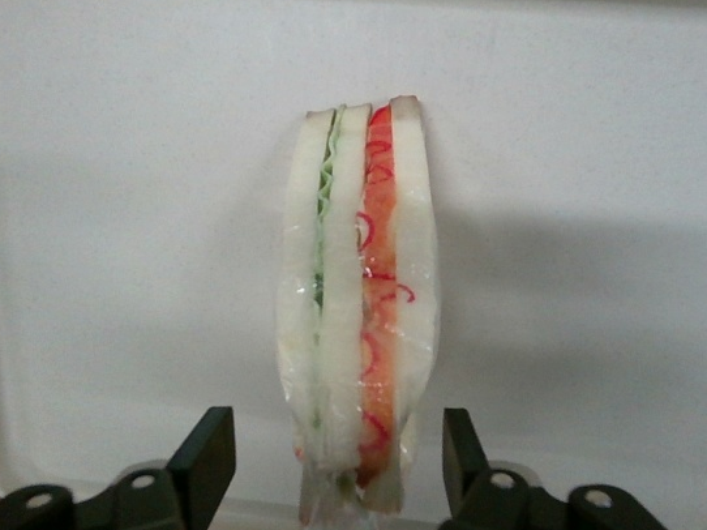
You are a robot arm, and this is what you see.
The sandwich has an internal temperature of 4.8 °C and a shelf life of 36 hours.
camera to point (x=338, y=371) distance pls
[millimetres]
Roughly 144 millimetres from the viewpoint.
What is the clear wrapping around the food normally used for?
Clear wrapping of this kind is normally used to keep food fresh and protected.
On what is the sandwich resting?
The sandwich is resting on a white surface.
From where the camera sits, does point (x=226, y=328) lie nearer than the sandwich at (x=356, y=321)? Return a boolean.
false
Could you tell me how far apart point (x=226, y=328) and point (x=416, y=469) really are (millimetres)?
Roughly 115 millimetres in a straight line.
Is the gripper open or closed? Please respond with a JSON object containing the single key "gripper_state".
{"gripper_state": "open"}
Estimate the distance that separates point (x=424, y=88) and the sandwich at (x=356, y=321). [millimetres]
Straight line: 105 millimetres.
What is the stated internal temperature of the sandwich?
The stated internal temperature of the sandwich is 4.8 °C.
